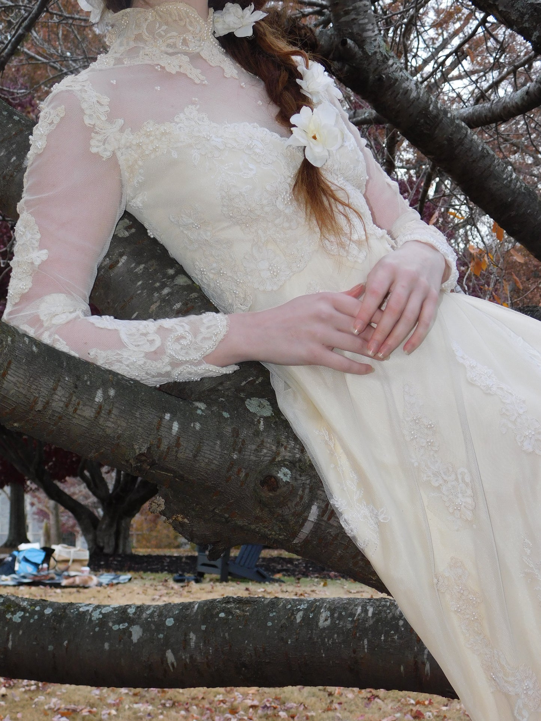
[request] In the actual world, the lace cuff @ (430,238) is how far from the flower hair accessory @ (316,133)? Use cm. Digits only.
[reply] 19.1
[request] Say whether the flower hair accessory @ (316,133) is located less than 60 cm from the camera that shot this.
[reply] No.
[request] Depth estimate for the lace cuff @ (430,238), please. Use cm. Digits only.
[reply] 129.1
